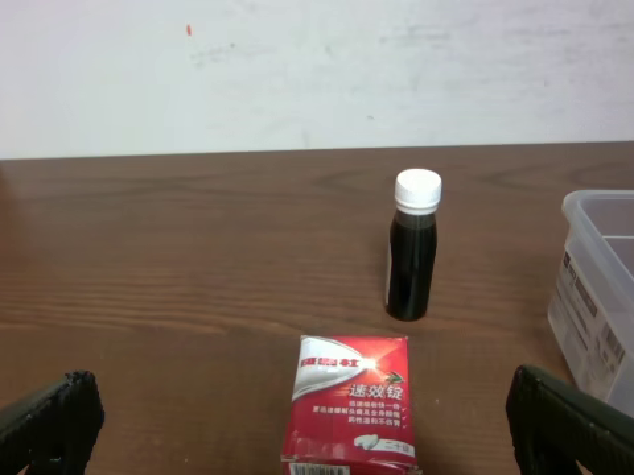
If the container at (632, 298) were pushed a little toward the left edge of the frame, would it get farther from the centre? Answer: no
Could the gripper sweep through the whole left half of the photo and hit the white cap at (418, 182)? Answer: no
